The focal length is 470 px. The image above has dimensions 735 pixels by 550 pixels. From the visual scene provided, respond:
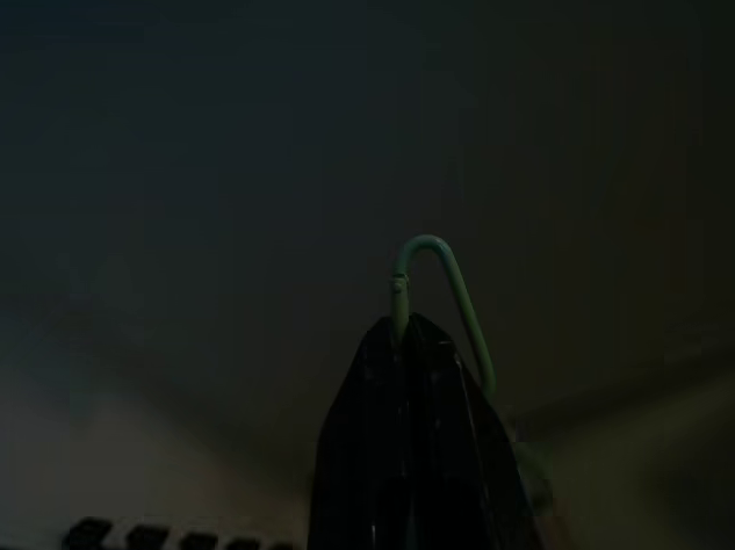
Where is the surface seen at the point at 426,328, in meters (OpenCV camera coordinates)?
(0.012, 0.011, 0.096)

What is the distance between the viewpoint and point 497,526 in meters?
0.062

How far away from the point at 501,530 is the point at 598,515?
909 mm

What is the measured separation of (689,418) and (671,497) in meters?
0.139

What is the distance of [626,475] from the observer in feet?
2.637

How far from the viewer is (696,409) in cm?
81.5

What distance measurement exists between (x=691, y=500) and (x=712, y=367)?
22.9cm

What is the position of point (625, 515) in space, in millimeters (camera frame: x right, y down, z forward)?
(441, 412, 785)

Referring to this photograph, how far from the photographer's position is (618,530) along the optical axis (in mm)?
780

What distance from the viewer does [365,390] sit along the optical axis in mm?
79

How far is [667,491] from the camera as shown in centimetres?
78.4

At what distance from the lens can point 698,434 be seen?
0.801m

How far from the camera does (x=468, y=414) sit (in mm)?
76

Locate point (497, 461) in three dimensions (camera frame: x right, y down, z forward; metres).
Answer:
(0.020, 0.028, 0.070)

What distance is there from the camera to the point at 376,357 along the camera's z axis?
0.284 ft

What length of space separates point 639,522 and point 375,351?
0.922 meters
